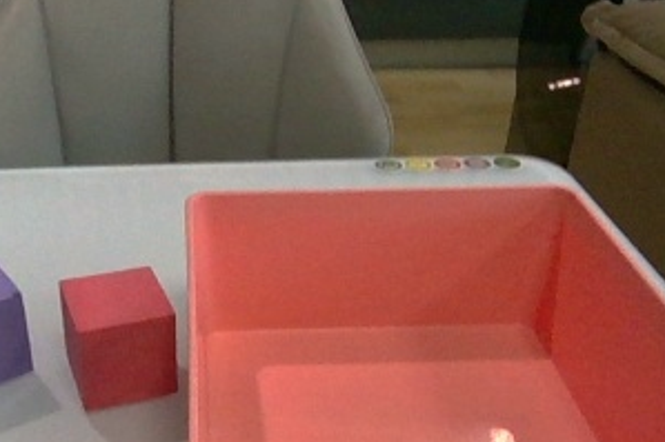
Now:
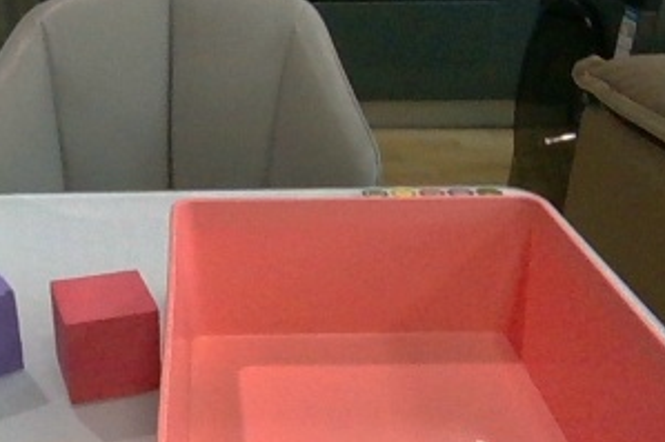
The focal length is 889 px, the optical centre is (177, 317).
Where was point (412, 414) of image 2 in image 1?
[439, 418]
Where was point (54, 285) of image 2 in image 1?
[63, 284]
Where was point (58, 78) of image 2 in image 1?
[54, 40]
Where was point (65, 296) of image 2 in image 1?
[76, 299]
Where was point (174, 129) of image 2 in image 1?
[176, 92]
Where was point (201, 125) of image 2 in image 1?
[204, 87]
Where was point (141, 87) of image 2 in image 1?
[141, 48]
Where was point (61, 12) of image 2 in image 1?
out of view
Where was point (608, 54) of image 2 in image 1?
out of view
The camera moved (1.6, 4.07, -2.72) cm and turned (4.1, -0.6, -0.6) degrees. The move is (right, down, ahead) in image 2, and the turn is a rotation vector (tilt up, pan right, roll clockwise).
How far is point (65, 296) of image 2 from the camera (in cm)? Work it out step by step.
Same point in image 1: (76, 299)
Lens distortion: small
Corrected for the turn = (76, 299) rotated by (-4.1, 0.6, 0.6) degrees = (85, 362)
Parallax in y = 362 - 296 = 66 px
Pixels from centre = 362 - 317 = 45 px
Depth = (focal length * move down - pixels from centre * move ahead) / parallax = (889 * 4.07 - 45 * (-2.72)) / 66 = (3618.23 - (-122.4)) / 66 = 3740.63 / 66 = 56.7 cm
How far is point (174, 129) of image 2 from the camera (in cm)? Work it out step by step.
Same point in image 1: (176, 92)
Lens distortion: small
Corrected for the turn = (176, 92) rotated by (-4.1, 0.6, 0.6) degrees = (187, 159)
Parallax in y = 159 - 129 = 30 px
Pixels from centre = 159 - 317 = -158 px
Depth = (focal length * move down - pixels from centre * move ahead) / parallax = (889 * 4.07 - (-158) * (-2.72)) / 30 = (3618.23 - 429.76) / 30 = 3188.47 / 30 = 106.3 cm
